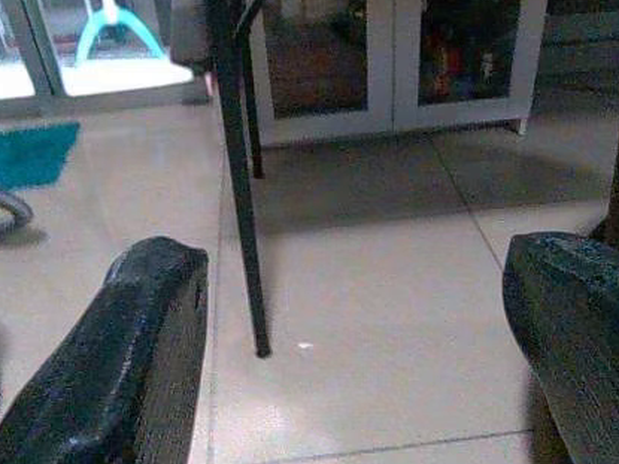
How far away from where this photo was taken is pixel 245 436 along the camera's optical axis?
90.4cm

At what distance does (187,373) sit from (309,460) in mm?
845

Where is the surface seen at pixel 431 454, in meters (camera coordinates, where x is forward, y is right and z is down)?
(0.865, 0.172, 0.313)

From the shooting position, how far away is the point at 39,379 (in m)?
0.06

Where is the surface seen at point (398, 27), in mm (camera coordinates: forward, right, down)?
(1333, 199, -456)

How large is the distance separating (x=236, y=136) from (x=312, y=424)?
0.44 meters

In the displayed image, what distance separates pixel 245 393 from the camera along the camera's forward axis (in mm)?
962

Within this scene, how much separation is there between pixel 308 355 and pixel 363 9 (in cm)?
76.4

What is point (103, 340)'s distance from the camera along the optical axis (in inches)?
2.62

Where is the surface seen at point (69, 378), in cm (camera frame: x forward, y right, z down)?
(6.2, -2.4, 1.5)

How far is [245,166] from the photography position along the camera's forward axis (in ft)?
2.71

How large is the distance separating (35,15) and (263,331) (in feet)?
3.94

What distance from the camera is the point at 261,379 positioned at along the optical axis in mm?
981

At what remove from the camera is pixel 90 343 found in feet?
0.22

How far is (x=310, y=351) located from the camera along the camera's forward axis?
1024 mm

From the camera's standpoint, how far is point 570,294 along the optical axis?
7.6 centimetres
